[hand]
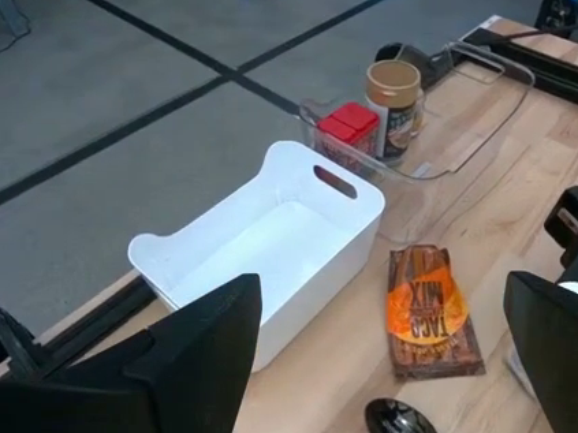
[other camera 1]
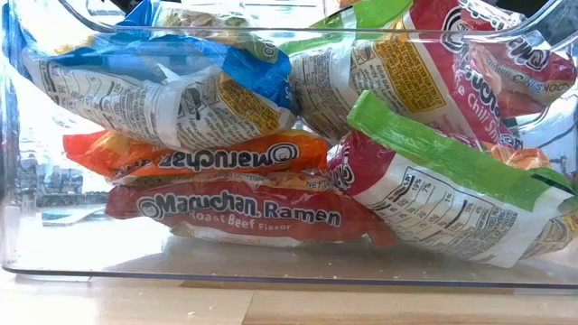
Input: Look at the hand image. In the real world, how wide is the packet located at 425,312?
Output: 0.081 meters
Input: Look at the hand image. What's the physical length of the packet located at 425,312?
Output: 0.121 meters
